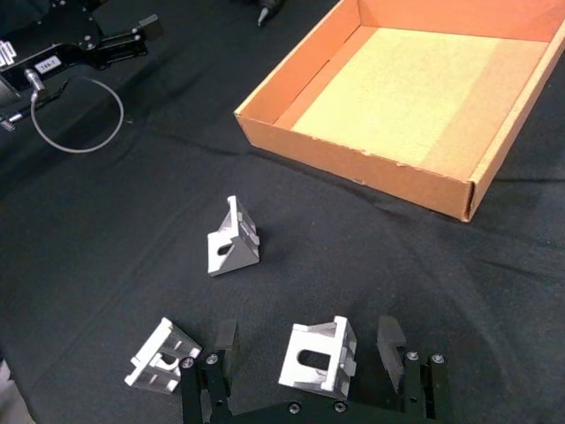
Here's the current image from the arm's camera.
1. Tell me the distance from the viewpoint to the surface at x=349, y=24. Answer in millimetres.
I'd estimate 373 millimetres.
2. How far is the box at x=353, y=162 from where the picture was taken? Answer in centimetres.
I'd say 24.9 centimetres.
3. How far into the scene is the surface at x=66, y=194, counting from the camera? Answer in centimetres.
Depth: 37.3 centimetres.
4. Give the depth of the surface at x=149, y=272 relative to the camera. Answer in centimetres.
Around 28.0 centimetres.
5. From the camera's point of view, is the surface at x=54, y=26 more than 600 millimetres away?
no
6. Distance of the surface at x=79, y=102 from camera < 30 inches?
yes
